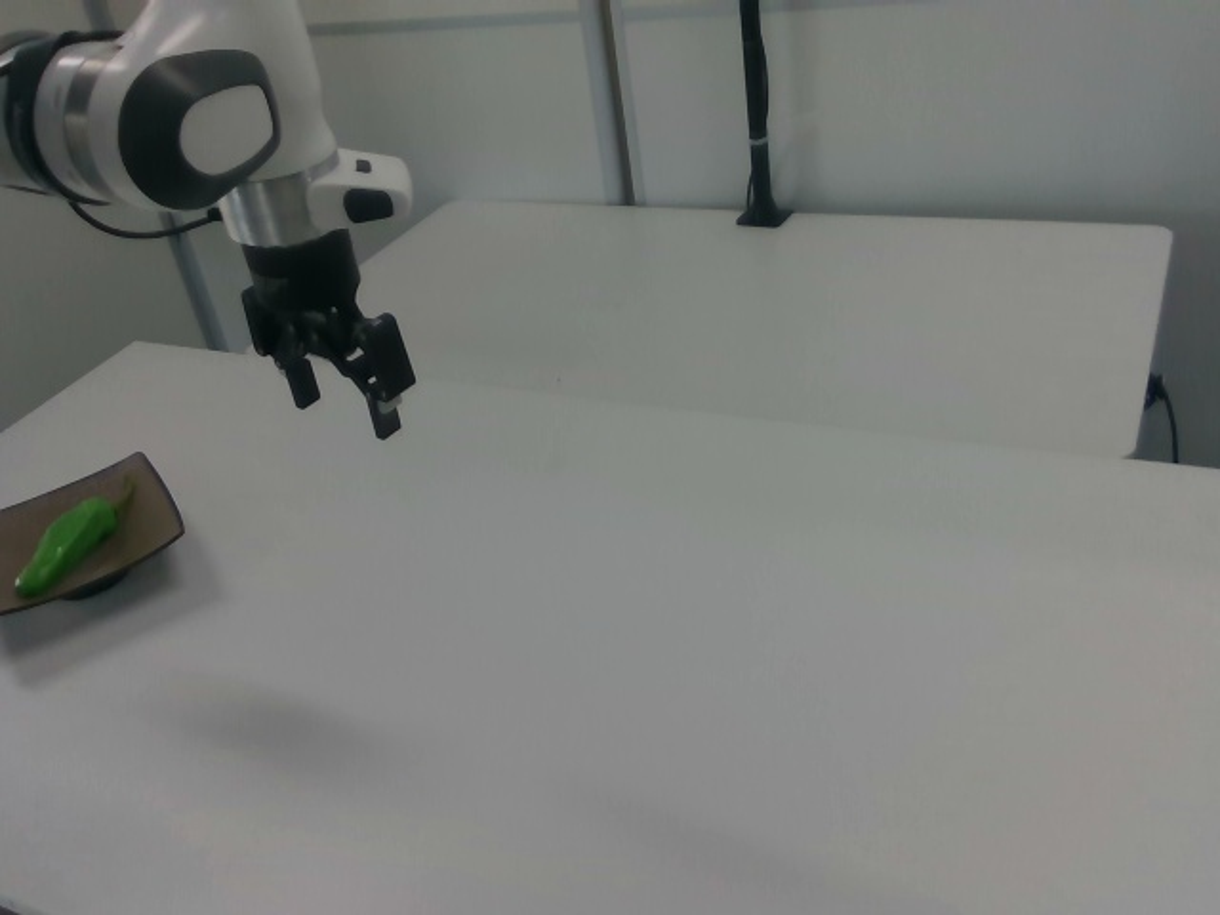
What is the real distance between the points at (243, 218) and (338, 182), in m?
0.069
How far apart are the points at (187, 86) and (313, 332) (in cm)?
22.2
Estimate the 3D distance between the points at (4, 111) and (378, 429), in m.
0.324
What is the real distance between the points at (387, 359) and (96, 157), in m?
0.241
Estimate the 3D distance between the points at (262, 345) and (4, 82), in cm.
27.6
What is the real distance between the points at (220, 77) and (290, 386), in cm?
29.8
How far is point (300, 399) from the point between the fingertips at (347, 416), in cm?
4.5
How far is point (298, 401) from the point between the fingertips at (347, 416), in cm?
4.6
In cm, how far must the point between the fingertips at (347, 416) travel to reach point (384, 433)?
5.0
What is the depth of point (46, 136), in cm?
67.8
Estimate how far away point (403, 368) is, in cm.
85.1
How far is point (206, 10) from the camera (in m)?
0.686
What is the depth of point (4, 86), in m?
0.687
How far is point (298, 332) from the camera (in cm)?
86.5
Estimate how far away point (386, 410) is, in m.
0.872
